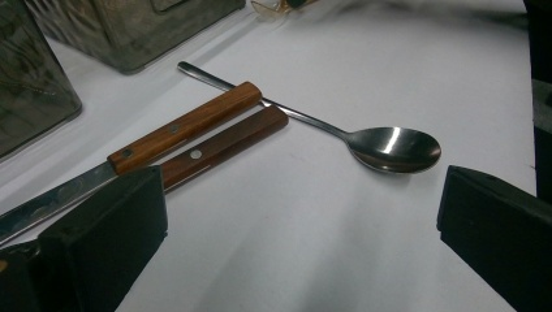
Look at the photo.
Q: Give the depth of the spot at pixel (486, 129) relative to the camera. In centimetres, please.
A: Around 20 centimetres
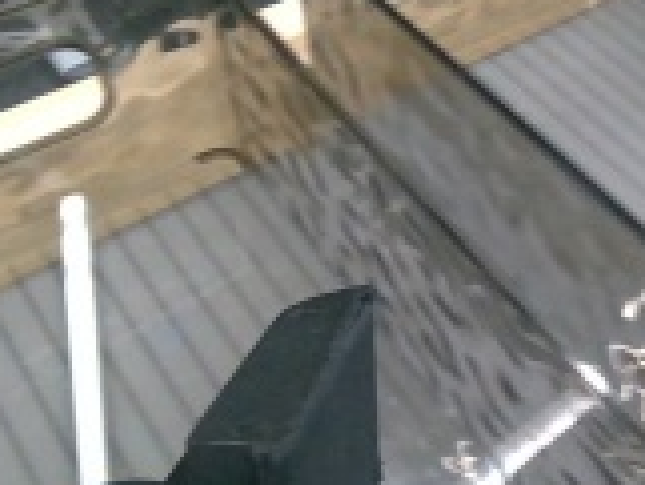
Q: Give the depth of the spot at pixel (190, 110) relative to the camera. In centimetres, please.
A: Around 29 centimetres
